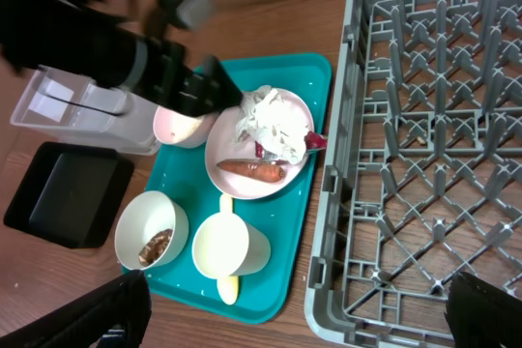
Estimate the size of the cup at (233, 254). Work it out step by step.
True size ≈ 8.9 cm
Edge pixels: (198, 229), (256, 271)
Apparent size = sqrt((256 - 198)^2 + (271 - 229)^2) = 72 px
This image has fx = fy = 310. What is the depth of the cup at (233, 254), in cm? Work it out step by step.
Distance from the camera = focal length * true size / apparent size = 310 * 8.9 / 72 = 38.3 cm
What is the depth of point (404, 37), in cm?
45.9
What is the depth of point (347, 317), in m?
0.34
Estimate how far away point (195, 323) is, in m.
0.44
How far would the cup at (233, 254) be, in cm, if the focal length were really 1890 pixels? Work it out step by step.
Distance from the camera = focal length * true size / apparent size = 1890 * 8.9 / 72 = 233.6 cm
